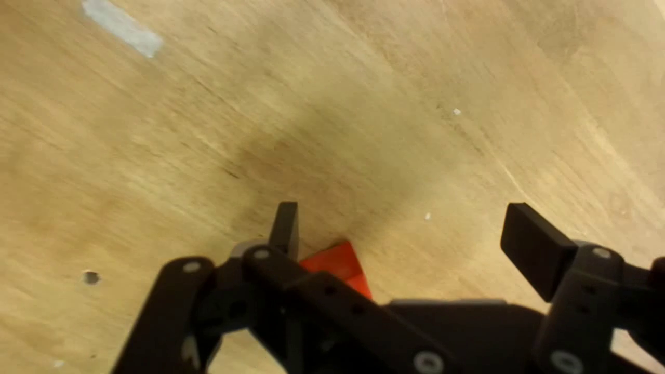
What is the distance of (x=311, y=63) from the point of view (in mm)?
235

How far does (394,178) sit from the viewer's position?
270 millimetres

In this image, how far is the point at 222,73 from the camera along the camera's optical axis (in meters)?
0.23

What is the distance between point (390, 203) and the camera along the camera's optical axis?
0.28m

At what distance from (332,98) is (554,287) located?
0.542ft

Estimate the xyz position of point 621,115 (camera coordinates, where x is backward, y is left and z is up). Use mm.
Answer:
(-291, -219, 56)

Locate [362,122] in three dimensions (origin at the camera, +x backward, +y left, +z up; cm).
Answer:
(-25.3, -1.9, 4.4)

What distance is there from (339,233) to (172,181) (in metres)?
0.12

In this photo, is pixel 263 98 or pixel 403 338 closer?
pixel 403 338

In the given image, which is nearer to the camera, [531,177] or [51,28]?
[51,28]

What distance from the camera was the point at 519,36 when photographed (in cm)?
25.8

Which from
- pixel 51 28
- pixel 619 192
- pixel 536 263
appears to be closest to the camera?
pixel 536 263

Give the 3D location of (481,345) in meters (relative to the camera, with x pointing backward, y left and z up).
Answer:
(-0.083, -0.032, -0.034)

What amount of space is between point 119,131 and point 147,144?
16 millimetres

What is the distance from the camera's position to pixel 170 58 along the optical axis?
0.719ft

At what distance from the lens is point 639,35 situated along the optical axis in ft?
0.91

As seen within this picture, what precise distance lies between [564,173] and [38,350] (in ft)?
1.30

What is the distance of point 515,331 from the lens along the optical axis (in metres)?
0.09

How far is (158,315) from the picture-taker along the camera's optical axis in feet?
0.29

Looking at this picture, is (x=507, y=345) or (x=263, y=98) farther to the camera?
(x=263, y=98)

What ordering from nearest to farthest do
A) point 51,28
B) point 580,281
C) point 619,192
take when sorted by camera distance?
point 580,281 < point 51,28 < point 619,192

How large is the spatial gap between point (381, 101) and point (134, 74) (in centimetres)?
14.9

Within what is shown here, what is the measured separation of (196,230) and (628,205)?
0.34m
